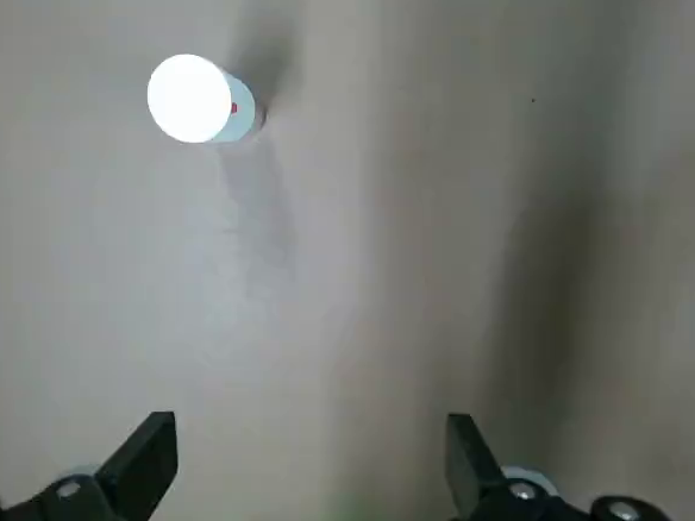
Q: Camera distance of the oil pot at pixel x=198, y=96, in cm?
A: About 32.4 cm.
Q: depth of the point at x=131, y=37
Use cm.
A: About 47.2 cm.
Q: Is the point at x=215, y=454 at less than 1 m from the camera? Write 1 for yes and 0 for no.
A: 1
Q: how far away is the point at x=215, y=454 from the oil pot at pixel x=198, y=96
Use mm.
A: About 470 mm.
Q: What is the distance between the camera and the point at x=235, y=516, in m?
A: About 0.627 m.
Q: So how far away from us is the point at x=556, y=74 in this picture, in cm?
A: About 50.1 cm.
